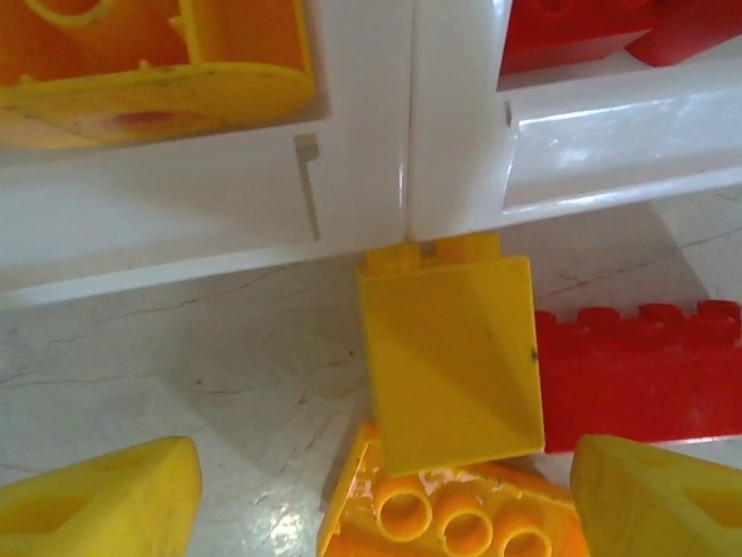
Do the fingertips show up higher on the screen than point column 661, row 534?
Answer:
Yes.
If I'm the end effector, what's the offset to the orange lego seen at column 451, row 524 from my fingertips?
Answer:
Estimate: 1.6 cm right, 3.2 cm down and 1.1 cm forward.
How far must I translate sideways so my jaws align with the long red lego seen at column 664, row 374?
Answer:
From here, 5.6 cm right.
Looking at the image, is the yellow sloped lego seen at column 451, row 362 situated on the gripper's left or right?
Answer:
I'm going with right.
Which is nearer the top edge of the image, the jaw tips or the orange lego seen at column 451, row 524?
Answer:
The jaw tips are closer to the top edge than the orange lego seen at column 451, row 524.
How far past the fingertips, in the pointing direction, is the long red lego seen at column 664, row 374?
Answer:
Approx. 1.1 cm.
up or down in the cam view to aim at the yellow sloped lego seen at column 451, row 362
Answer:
Up, in the camera frame.
